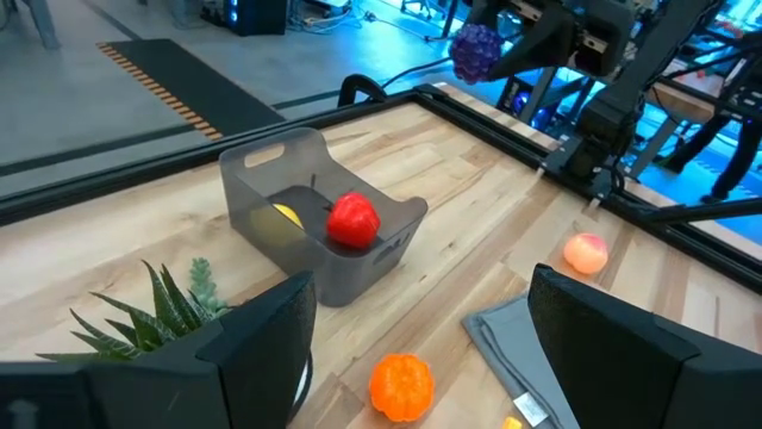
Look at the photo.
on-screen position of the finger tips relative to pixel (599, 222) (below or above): below
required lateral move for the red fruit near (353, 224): left
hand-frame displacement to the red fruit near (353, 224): left by 1.8 inches / down by 3.7 inches / forward by 11.6 inches
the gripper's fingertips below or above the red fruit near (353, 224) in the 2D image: below
